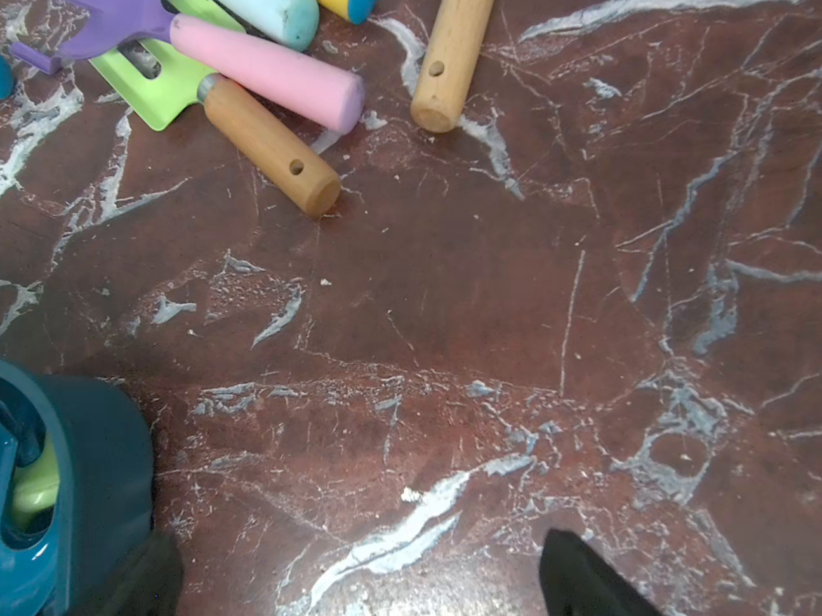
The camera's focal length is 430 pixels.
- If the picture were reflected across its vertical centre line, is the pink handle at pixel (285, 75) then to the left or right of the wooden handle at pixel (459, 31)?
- right
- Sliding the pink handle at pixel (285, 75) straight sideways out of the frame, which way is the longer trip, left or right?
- right
